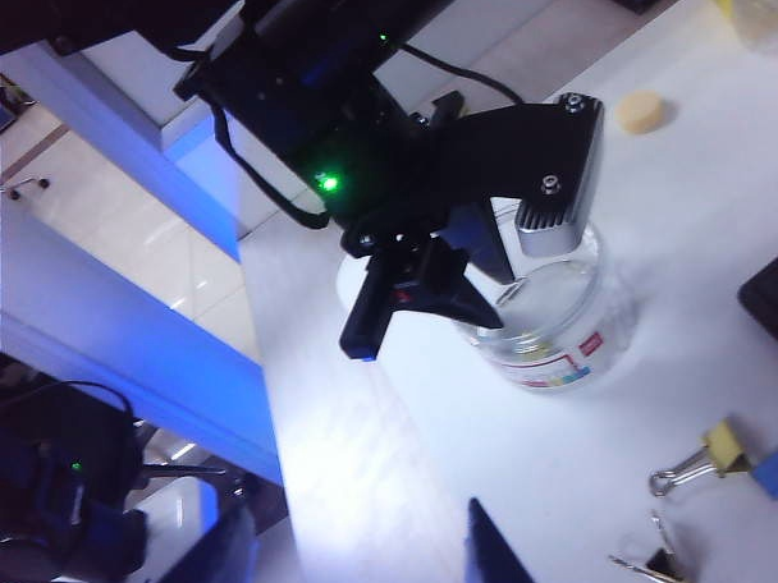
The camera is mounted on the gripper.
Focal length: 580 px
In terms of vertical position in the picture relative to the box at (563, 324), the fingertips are further down.
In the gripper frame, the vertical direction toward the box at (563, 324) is down.
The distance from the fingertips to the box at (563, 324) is 22.6 cm.
